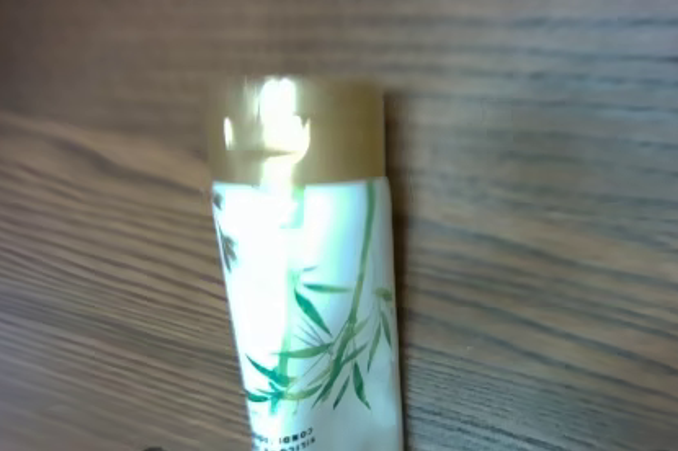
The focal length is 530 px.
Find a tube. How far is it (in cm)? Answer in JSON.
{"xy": [301, 195], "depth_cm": 13.3}
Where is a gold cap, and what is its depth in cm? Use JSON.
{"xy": [294, 125], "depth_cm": 12.9}
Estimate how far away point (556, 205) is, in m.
0.163
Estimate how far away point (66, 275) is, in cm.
21.4
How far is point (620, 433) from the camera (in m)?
0.172
